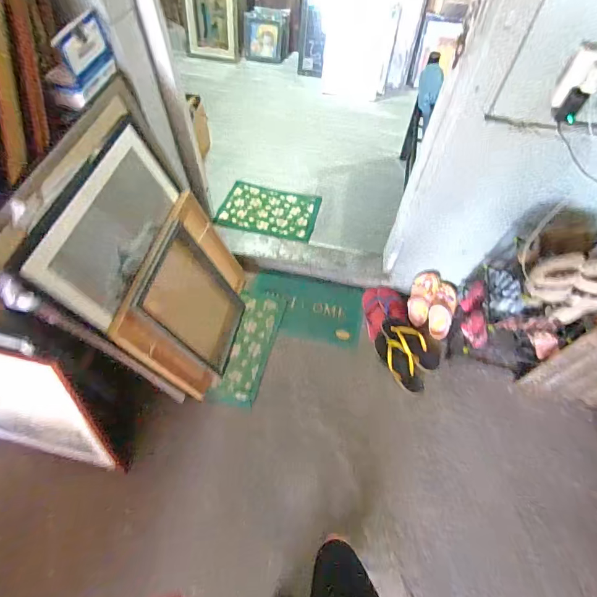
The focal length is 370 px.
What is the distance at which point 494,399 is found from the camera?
5.163 feet

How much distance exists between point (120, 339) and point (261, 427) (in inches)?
25.29

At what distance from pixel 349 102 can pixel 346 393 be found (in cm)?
208.4

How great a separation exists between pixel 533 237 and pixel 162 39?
1338 millimetres

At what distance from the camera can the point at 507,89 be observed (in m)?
0.961

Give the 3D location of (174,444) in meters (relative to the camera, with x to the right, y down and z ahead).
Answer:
(-0.465, 0.546, 1.397)

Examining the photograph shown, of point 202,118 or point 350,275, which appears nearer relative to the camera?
point 350,275

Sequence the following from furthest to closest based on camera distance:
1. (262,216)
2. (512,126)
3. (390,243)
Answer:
(262,216) > (390,243) > (512,126)

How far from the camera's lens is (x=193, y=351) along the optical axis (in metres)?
1.410

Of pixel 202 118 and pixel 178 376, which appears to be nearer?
pixel 178 376

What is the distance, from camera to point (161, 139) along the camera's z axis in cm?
138.4

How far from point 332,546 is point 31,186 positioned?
1067 millimetres

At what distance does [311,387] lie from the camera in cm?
152.7

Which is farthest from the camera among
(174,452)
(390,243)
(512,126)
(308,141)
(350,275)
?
(308,141)

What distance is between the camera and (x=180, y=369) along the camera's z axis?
1.349 meters

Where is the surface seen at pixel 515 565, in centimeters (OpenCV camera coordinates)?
(73.2, 90.2, 125.9)

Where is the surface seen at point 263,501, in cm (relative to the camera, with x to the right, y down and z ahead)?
(-12.6, 73.0, 134.0)

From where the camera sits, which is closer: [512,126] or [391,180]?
[512,126]

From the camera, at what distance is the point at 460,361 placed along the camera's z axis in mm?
1583

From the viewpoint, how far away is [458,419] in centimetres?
150.5

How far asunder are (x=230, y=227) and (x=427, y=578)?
170.2cm

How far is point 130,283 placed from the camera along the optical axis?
1178mm

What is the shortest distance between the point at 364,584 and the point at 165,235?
1.106m
